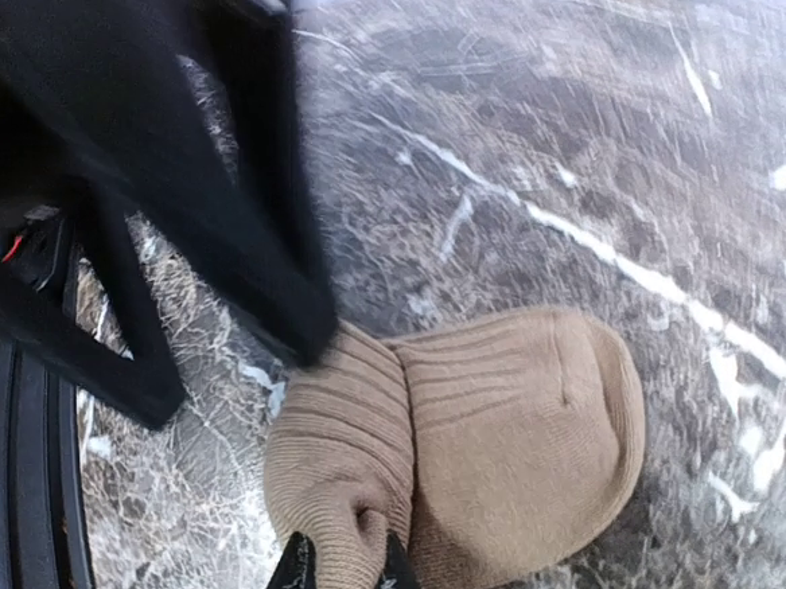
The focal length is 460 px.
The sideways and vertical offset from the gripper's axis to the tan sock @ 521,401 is 1.8 inches right and 0.8 inches up.
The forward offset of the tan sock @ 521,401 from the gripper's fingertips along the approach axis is 1.1 inches.
